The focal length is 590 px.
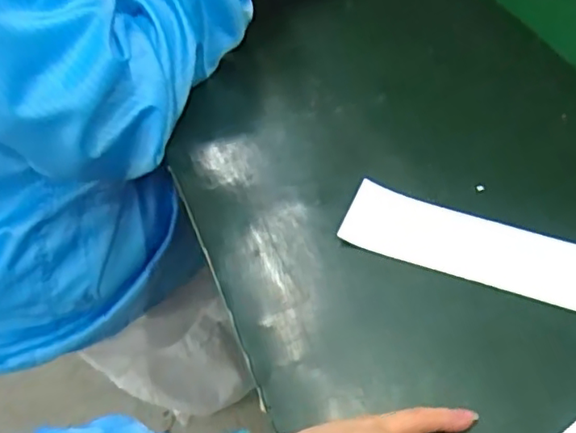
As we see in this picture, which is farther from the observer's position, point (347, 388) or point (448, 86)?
point (448, 86)

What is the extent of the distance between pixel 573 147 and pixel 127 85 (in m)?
0.361

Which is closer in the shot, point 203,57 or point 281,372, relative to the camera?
point 281,372

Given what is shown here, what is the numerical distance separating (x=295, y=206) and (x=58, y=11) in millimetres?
211

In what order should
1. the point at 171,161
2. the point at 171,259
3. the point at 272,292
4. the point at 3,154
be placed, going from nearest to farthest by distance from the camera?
the point at 272,292
the point at 171,161
the point at 3,154
the point at 171,259

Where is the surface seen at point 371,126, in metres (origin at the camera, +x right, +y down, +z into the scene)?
(0.072, -0.077, 0.506)

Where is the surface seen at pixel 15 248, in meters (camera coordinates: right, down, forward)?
(-0.266, 0.033, 0.618)

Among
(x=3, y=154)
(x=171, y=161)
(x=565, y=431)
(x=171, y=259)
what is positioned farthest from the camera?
(x=171, y=259)

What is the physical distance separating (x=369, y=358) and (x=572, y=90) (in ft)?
1.116

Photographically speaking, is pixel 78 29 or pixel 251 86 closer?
pixel 78 29

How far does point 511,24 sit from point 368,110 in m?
0.222

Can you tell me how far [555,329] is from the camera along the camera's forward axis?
1.196 ft

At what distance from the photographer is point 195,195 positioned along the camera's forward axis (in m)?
0.474

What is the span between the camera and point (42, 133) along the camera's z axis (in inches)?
17.81

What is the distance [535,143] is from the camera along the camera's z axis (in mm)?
488

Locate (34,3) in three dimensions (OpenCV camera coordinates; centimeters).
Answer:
(-17.0, -14.3, 43.1)

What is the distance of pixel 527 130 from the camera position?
0.497 m

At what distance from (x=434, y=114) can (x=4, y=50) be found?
0.327 m

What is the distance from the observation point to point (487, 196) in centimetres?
44.9

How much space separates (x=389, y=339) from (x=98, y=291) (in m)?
0.425

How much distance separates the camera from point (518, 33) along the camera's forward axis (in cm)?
60.3

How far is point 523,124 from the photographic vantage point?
1.645ft

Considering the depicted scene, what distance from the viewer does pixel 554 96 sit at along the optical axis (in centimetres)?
51.9
